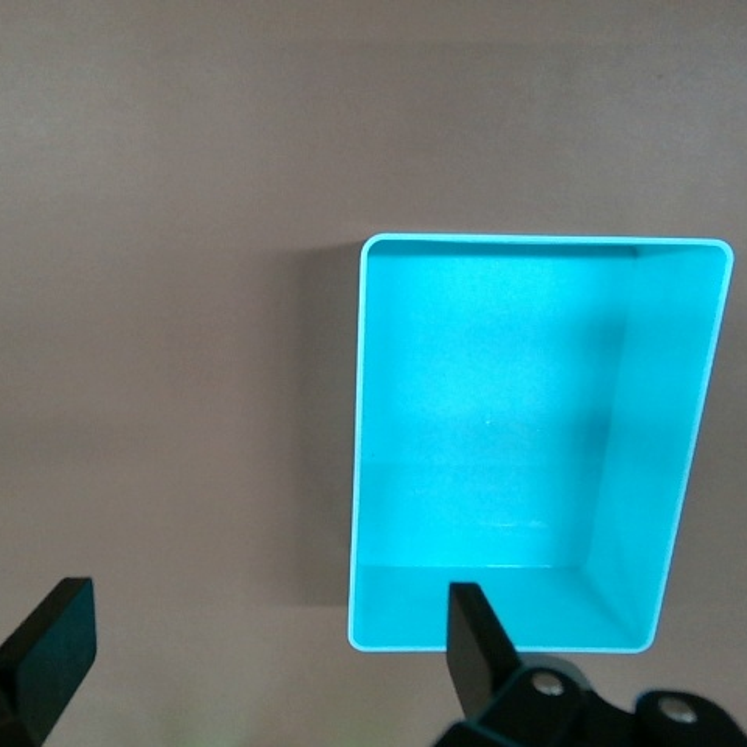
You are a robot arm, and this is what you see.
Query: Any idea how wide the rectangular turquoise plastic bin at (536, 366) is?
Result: 25.2 cm
